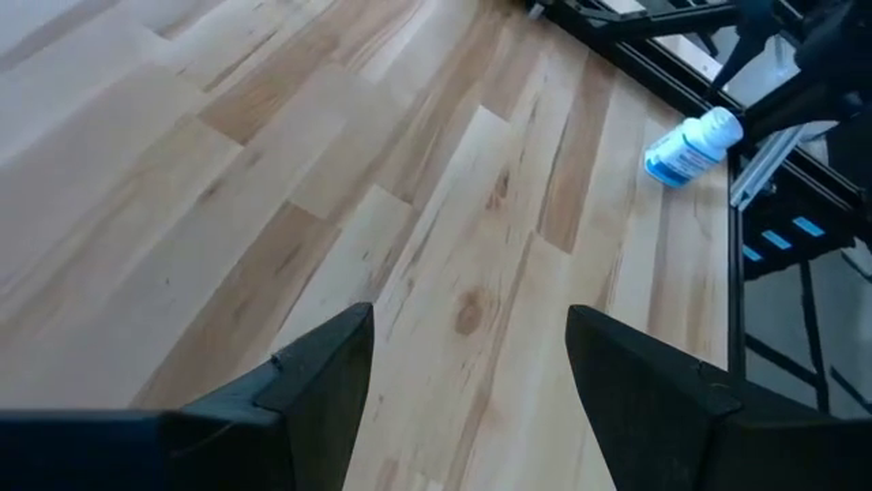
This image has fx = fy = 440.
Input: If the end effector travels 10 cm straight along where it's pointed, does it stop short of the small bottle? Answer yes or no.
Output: yes
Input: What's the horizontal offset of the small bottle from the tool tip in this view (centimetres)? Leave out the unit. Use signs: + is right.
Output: +24.0
